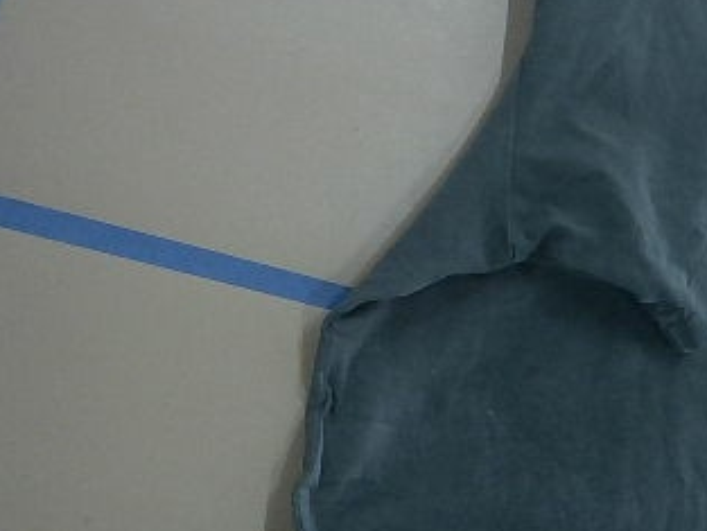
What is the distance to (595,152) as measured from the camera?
0.416m

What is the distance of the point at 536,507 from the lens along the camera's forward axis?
382mm

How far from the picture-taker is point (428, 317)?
15.12 inches

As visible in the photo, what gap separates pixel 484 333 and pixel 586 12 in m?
0.148

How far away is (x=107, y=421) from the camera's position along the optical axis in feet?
1.093

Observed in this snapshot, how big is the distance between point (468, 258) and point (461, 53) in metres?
0.087

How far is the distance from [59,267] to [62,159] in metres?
0.036

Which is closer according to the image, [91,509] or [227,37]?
[91,509]

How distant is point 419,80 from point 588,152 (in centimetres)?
7.4

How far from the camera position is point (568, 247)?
399 mm

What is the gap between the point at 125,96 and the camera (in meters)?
0.359

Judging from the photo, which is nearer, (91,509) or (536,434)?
(91,509)

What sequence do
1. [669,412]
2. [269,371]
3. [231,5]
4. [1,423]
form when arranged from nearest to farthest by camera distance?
[1,423] → [269,371] → [231,5] → [669,412]

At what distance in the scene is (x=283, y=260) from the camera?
1.208 feet

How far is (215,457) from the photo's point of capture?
344 millimetres

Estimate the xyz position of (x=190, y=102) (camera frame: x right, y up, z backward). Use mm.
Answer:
(-56, 56, -367)

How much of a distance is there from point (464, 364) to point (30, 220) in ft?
0.522

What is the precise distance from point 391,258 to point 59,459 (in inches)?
5.20

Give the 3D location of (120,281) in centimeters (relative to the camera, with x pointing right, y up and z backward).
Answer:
(-7.5, -0.5, -34.4)

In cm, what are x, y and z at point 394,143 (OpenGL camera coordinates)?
(1.5, 4.6, -39.7)

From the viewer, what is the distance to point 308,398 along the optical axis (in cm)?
36.0

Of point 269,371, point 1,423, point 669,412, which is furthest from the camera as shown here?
point 669,412

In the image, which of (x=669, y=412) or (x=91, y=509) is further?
(x=669, y=412)
